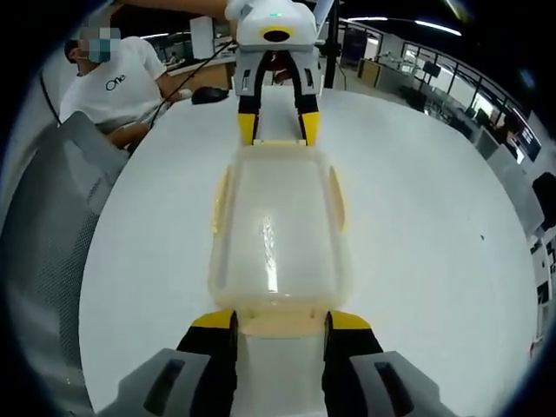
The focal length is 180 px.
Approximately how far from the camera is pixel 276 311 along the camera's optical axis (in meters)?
0.116

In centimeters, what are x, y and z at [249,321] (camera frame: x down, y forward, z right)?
(6.6, 11.0, -2.0)

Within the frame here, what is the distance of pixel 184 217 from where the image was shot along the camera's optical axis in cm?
16.9

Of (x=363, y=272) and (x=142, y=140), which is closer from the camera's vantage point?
(x=363, y=272)

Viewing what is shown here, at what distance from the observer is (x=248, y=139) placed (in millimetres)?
195

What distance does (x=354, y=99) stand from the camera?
0.372 metres

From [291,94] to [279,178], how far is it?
31.9cm

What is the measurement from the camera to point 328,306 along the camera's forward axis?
4.85 inches

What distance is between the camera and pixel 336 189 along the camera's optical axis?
7.26 inches

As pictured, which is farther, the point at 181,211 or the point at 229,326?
the point at 181,211

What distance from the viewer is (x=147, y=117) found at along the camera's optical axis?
1.549ft

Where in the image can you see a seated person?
[112,83]

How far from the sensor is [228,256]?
0.476ft

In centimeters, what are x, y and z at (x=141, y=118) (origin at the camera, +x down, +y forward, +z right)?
(-39.6, 45.5, -51.9)

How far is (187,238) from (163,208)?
56 millimetres

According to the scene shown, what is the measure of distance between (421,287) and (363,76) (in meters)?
5.124

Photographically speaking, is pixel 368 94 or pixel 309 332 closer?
pixel 309 332

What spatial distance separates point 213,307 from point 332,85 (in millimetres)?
793
